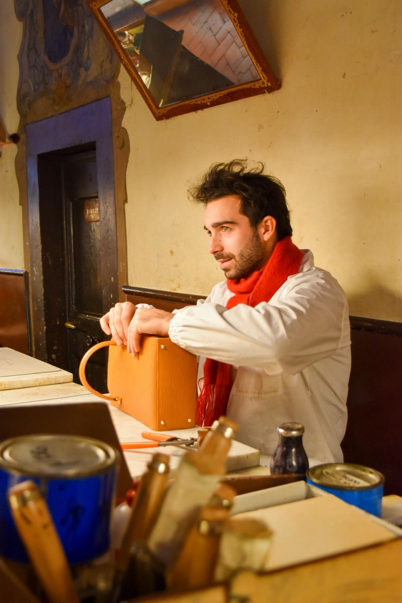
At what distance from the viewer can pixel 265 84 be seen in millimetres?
2607

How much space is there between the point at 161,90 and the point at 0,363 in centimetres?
172

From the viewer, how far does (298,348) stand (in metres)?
1.76

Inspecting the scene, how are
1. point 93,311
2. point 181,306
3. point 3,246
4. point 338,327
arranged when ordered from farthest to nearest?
point 3,246
point 93,311
point 181,306
point 338,327

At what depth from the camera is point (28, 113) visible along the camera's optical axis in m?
4.93

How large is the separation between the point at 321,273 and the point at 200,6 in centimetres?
147

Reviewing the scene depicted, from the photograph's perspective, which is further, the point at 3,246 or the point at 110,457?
the point at 3,246

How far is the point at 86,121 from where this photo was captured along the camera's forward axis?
4109mm

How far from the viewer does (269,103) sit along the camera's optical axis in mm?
2680

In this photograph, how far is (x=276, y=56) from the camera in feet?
8.53

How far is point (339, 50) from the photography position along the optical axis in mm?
2342

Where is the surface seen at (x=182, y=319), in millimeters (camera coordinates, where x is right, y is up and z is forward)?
(-55, -53, 1718)

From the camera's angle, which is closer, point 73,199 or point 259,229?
point 259,229

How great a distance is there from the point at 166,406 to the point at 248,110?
1.73m

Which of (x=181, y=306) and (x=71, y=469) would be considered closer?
(x=71, y=469)

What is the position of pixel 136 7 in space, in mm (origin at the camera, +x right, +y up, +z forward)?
(-330, 1517, 2977)

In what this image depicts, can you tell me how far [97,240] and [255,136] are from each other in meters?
2.06

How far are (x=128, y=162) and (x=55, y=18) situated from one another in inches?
60.2

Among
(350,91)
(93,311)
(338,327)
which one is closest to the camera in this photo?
(338,327)

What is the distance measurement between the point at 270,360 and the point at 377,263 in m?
0.79

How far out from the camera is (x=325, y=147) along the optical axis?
243 cm

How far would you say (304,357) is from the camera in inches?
71.2

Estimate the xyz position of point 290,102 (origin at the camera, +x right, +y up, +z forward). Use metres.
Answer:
(0.40, 0.89, 2.58)
